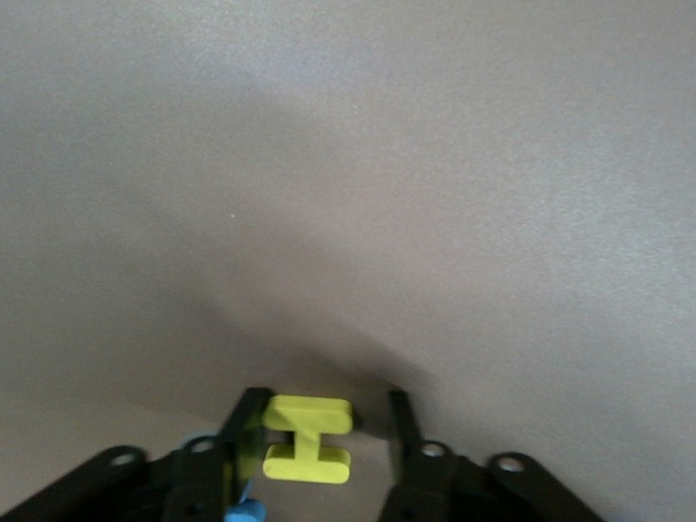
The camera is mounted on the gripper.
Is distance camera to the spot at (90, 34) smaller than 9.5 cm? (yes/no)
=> No
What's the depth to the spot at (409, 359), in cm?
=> About 15.0 cm.
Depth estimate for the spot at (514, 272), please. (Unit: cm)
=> Roughly 14.2 cm.
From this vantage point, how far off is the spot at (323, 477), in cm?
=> The depth is 15.3 cm.
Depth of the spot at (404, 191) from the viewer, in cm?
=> About 13.9 cm from the camera.
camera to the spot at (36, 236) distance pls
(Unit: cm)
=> Close to 14.8 cm.
